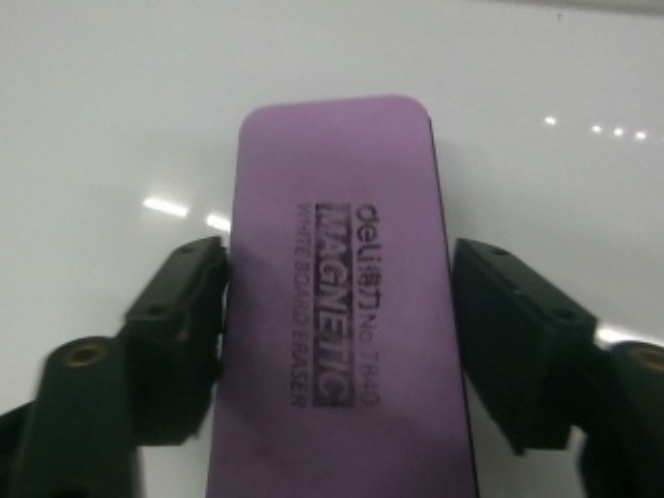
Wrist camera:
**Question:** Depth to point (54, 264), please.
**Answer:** It's 5.5 in away.

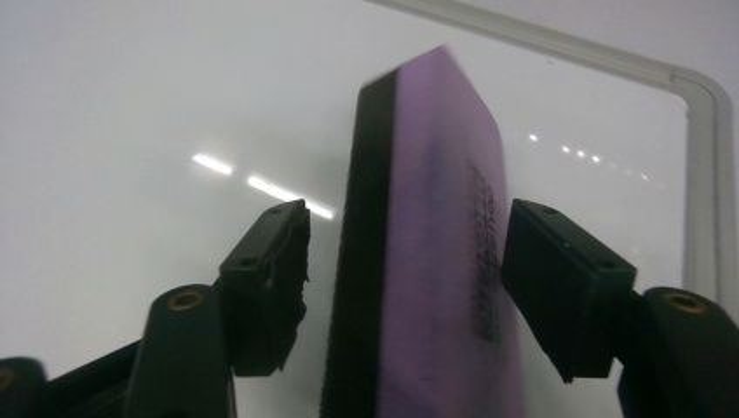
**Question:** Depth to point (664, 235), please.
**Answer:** It's 5.7 in away.

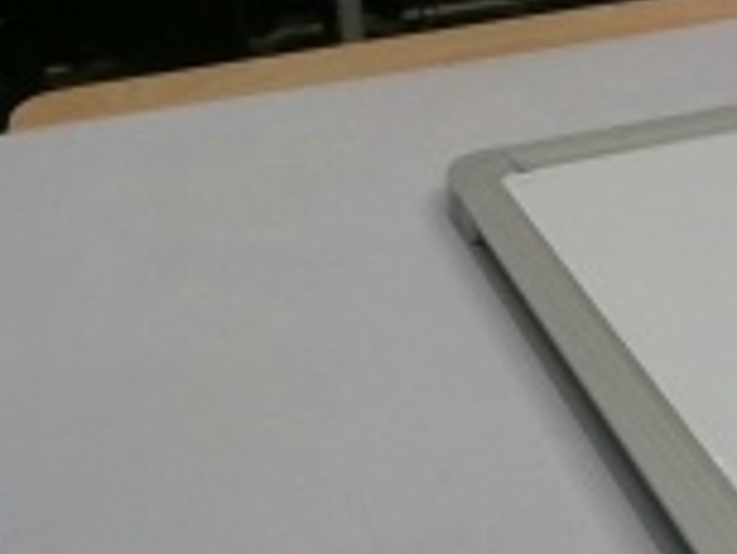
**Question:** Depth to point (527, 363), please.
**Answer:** It's 11.2 in away.

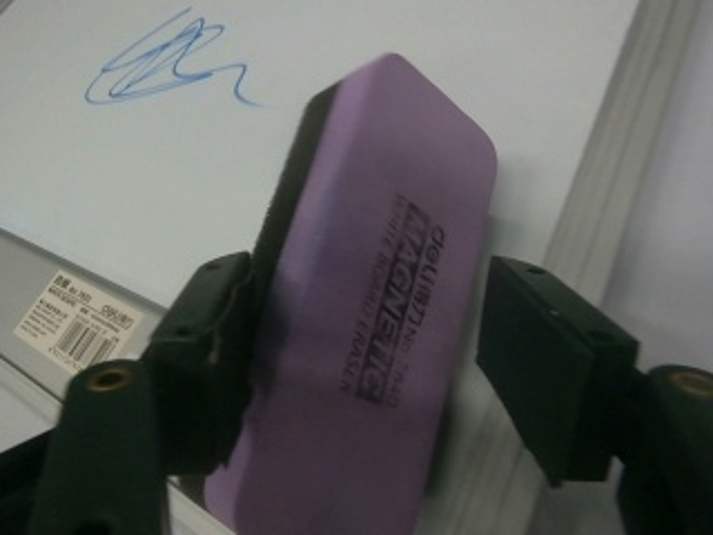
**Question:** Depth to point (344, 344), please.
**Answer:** It's 3.6 in away.

